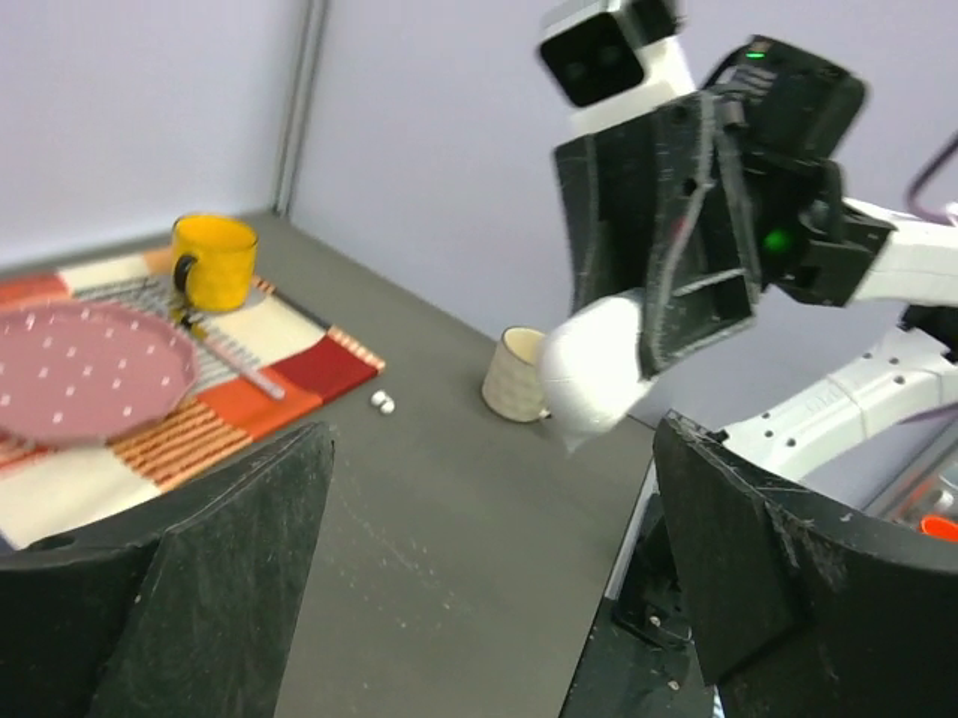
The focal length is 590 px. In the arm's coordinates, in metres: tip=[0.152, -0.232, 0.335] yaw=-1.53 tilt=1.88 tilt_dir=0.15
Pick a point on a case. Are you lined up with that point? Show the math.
Case: pixel (596, 367)
Where the gripper would land if lowered vertically: below the picture
Error right in the picture ≈ 0.033 m
Error up in the picture ≈ 0.039 m
Picture right, in the arm's axes = (cos(yaw), sin(yaw)) = (cos(-1.53), sin(-1.53)) = (0.041, -0.999)
Picture up, in the arm's axes = (-sin(yaw), cos(yaw)) = (0.999, 0.041)
Move = error right * picture right + error up * picture up = 0.033 * (0.041, -0.999) + 0.039 * (0.999, 0.041) = (0.040, -0.031) m
Target = tip + move = (0.152, -0.232) + (0.040, -0.031) = (0.192, -0.263) m
Distance to move = sqrt(0.040^2 + (-0.031)^2) = 0.051 m
Lined up (within 0.02 m)? 0.051 >= 0.02, so no
